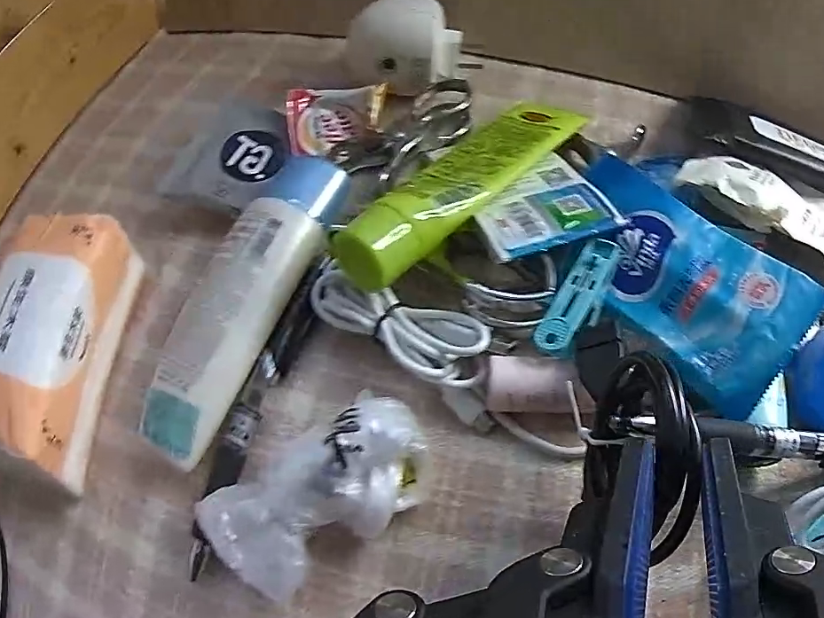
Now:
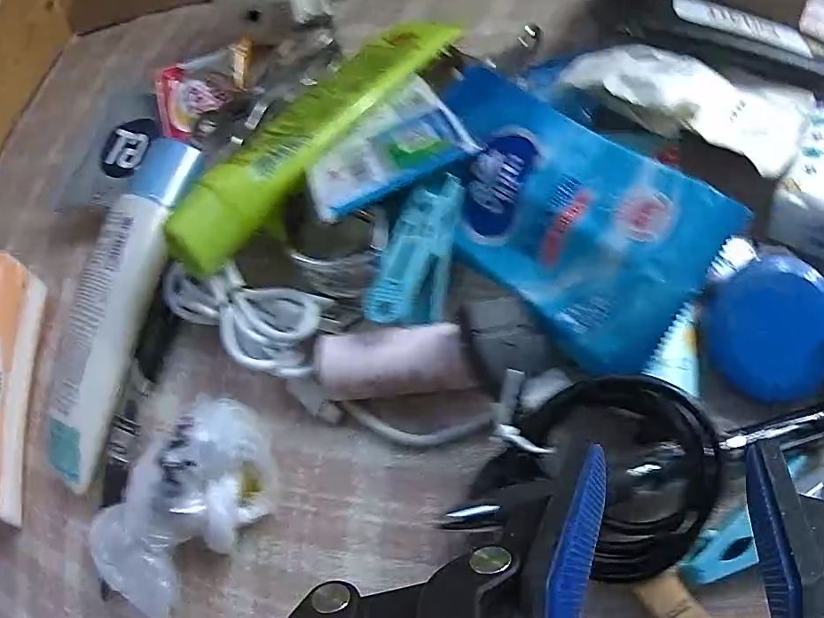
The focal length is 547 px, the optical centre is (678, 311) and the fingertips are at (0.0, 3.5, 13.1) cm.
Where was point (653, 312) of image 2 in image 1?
[766, 362]
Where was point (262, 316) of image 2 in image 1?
[425, 331]
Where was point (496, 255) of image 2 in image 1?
[635, 309]
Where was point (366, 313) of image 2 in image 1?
[535, 341]
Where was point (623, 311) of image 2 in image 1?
[743, 360]
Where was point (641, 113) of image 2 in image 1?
[743, 211]
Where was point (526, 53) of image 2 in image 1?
[633, 147]
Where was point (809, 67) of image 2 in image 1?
out of view
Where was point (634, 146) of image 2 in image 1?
[742, 237]
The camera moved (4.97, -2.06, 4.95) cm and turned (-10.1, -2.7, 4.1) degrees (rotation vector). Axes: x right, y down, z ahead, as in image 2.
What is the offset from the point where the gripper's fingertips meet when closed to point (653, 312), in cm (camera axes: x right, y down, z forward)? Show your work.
In image 1: (766, 362)
Lens distortion: small
With the camera's turn undone = (766, 362) rotated by (10.1, 2.7, -4.1) degrees = (793, 258)
Disparity in x = 793 - 653 = 140 px
Pixels from centre = 793 - 678 = 115 px
Depth = (focal length * move right - pixels from centre * move ahead) / disparity = (547 * 4.97 - 115 * 4.95) / 140 = (2718.59 - 569.25) / 140 = 2149.34 / 140 = 15.4 cm
Right of the camera = (x - centre x) * depth / focal length = (653 - 678) * 15.4 / 547 = -0.7 cm
Down from the camera = (y - centre y) * depth / focal length = (312 - 311) * 15.4 / 547 = 0.0 cm
Offset = (right, down, depth) - fingertips = (-0.7, 0.0, 15.4) - (0.0, 3.5, 13.1) = (-0.7, -3.5, 2.3) cm
Is that point where the fingertips would close? no
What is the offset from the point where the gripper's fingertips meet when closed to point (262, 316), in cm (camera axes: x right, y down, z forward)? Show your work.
In image 1: (425, 331)
Lens distortion: too large to triangulate
Depth by eye ~ 13.7 cm
Right of the camera ~ -13.3 cm
Down from the camera ~ 0.1 cm
Offset = (right, down, depth) - fingertips = (-13.3, 0.1, 13.7) - (0.0, 3.5, 13.1) = (-13.3, -3.4, 0.6) cm
Is that point where the fingertips would close? no
